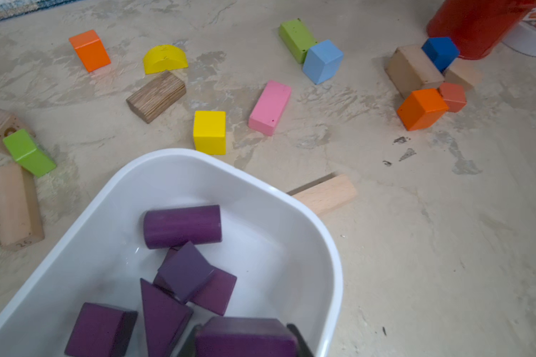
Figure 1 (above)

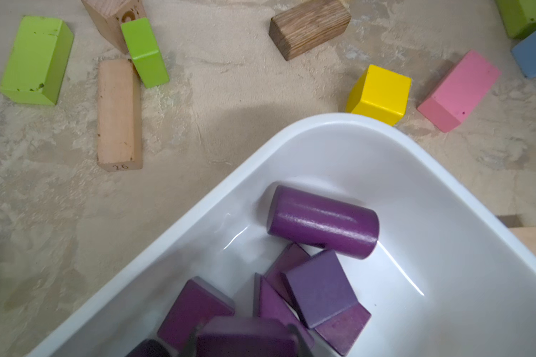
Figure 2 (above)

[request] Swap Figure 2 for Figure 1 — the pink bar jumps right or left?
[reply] left
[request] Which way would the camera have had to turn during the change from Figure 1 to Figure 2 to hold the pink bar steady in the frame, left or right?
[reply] right
